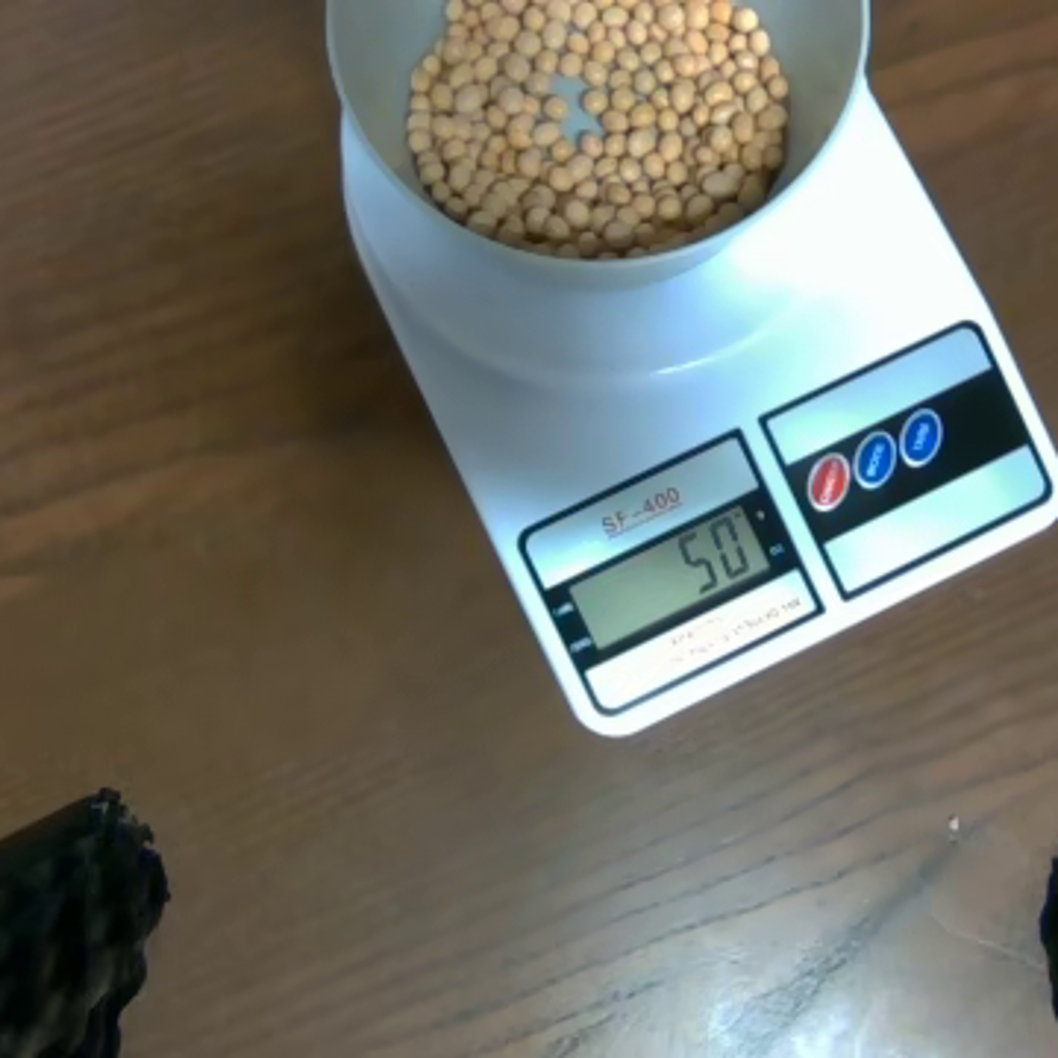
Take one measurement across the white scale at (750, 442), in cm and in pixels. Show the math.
Real size ≈ 15.0 cm
Edge pixels: (447, 445), (937, 217)
Size in pixels = sqrt((937 - 447)^2 + (445 - 217)^2) = 540 px
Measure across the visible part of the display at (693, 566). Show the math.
Real size ≈ 5.1 cm
Edge pixels: (585, 619), (754, 537)
Size in pixels = sqrt((754 - 585)^2 + (619 - 537)^2) = 188 px
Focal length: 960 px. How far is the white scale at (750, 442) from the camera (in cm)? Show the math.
Depth = focal length * real size / size in pixels = 960 * 15.0 / 540 = 26.7 cm
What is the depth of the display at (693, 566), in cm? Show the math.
Depth = focal length * real size / size in pixels = 960 * 5.1 / 188 = 26.0 cm
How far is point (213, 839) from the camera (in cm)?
26.6
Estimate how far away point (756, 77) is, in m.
0.24
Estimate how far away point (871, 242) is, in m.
0.27
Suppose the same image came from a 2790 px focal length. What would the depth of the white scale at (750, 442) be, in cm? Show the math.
Depth = focal length * real size / size in pixels = 2790 * 15.0 / 540 = 77.5 cm
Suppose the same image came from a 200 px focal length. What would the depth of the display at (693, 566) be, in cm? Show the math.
Depth = focal length * real size / size in pixels = 200 * 5.1 / 188 = 5.4 cm
